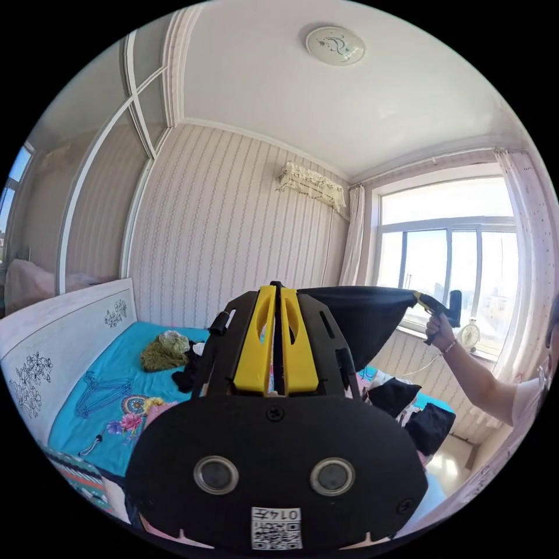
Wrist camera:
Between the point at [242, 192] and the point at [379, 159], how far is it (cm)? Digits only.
211
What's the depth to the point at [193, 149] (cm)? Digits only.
137
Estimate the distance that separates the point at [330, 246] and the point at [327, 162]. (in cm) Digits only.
143
